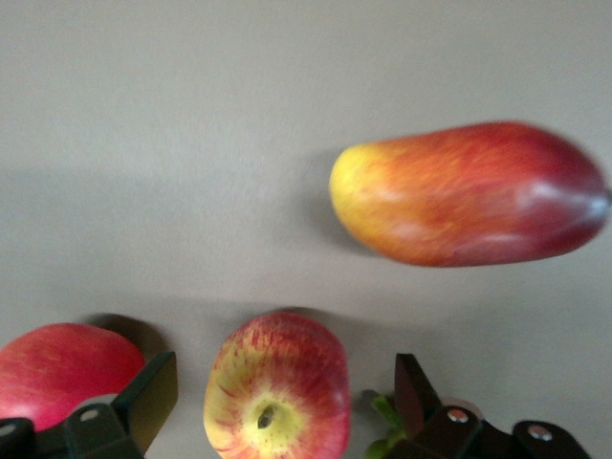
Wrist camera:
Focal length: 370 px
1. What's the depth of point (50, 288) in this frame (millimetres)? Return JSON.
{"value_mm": 224}
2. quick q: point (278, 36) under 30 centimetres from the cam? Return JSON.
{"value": true}
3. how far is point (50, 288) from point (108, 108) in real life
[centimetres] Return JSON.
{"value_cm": 11.4}
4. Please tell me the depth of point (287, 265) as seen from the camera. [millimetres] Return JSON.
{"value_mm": 213}
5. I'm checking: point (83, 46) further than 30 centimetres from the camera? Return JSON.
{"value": false}
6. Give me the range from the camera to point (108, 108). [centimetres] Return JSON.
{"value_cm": 21.1}
